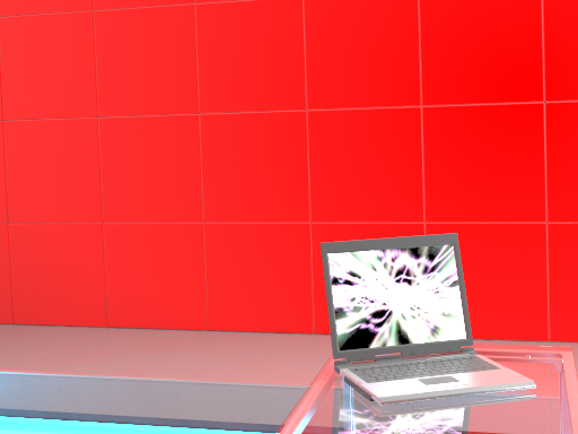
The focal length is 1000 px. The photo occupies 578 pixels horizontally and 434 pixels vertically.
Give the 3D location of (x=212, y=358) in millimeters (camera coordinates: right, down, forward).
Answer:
(-315, 581, 4147)

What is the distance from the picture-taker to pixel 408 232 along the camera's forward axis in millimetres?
4380

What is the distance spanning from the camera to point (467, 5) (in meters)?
4.21

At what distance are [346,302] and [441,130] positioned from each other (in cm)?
215

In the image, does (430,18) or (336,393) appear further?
(430,18)

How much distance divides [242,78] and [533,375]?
2.55 meters

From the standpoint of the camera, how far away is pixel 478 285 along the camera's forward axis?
4344 mm

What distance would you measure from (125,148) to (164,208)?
1.09 feet

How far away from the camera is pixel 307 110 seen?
174 inches

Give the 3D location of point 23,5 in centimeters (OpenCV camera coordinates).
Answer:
(-127, -101, 466)

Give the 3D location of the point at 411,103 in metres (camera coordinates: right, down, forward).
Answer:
(0.52, -0.49, 4.31)

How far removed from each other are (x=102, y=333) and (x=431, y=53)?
1.96 meters

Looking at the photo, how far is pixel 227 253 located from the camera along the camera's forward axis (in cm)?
458

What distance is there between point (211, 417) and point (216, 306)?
865 millimetres

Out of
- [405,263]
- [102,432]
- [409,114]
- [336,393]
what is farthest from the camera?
[409,114]

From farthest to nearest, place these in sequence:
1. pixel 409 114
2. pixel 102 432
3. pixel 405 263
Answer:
1. pixel 409 114
2. pixel 102 432
3. pixel 405 263

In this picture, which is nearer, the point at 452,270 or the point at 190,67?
the point at 452,270

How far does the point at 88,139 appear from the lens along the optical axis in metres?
4.66

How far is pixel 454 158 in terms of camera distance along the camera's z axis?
4.30 m

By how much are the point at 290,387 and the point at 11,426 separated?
1229 millimetres

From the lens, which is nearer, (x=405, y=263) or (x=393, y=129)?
(x=405, y=263)

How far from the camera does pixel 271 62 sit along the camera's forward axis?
4.42m

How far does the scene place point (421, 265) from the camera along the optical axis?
235 cm
